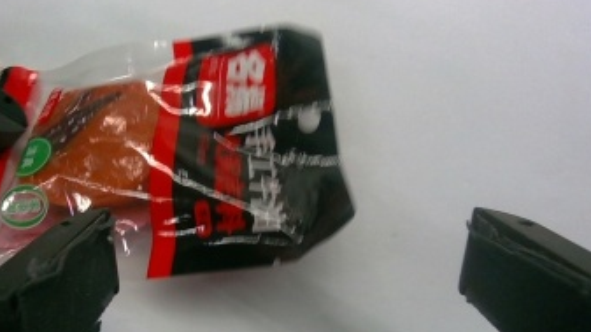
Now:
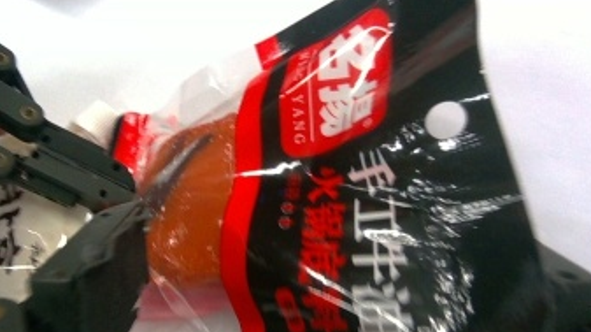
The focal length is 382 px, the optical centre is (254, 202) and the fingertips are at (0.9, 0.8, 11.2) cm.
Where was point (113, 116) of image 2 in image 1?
[0, 68]
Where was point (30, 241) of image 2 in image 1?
out of view
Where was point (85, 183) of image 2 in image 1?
out of view
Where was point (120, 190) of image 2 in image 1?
[11, 122]
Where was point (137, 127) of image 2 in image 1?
[27, 81]
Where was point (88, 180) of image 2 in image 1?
out of view
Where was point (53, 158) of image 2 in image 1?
out of view
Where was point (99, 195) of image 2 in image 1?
out of view
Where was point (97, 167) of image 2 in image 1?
out of view
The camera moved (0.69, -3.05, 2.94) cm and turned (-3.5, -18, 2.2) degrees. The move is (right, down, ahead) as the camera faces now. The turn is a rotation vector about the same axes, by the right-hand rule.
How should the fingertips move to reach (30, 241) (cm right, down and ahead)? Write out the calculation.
Match in image 1: out of view, so can't triangulate
Depth ≈ 15.7 cm
Right of the camera = (x - centre x) · depth / focal length = (30 - 254) · 15.7 / 382 = -9.2 cm
Down from the camera = (y - centre y) · depth / focal length = (241 - 202) · 15.7 / 382 = 1.6 cm
From the fingertips = (right, down, depth) - fingertips = (-9.2, 1.6, 15.7) - (0.9, 0.8, 11.2) = (-10.1, 0.8, 4.5) cm
Between the fingers? no
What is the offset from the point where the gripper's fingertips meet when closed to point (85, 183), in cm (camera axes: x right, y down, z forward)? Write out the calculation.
Match in image 1: out of view, so can't triangulate
Depth ≈ 14.2 cm
Right of the camera = (x - centre x) · depth / focal length = (85 - 254) · 14.2 / 382 = -6.3 cm
Down from the camera = (y - centre y) · depth / focal length = (183 - 202) · 14.2 / 382 = -0.7 cm
From the fingertips = (right, down, depth) - fingertips = (-6.3, -0.7, 14.2) - (0.9, 0.8, 11.2) = (-7.2, -1.5, 3.0) cm
Between the fingers? no
